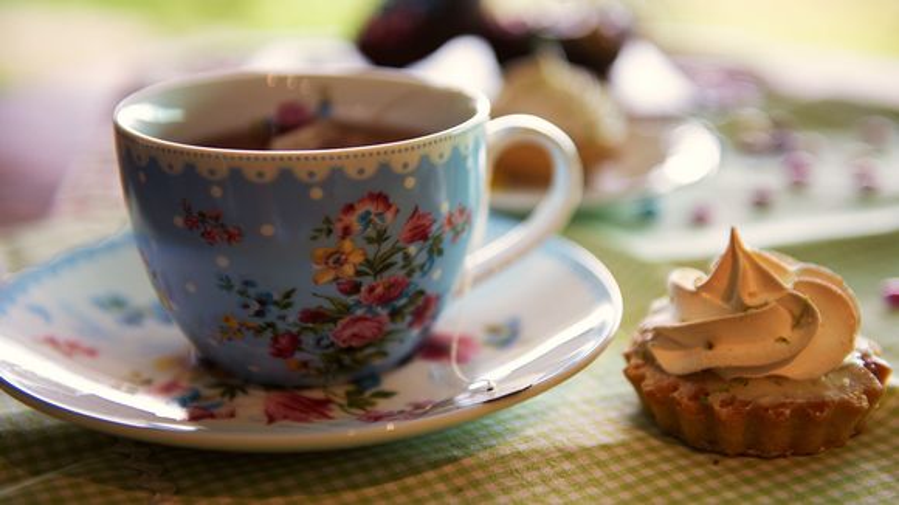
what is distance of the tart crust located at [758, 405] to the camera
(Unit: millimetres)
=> 370 mm, roughly.
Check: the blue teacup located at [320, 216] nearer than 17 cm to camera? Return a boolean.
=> False
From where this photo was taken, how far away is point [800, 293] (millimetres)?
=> I'd estimate 380 mm.
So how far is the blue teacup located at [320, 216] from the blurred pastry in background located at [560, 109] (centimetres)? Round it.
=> Approximately 24 cm.
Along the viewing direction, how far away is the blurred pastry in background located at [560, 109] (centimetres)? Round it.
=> Depth: 59 cm.
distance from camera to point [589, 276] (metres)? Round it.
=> Maybe 0.44 m.
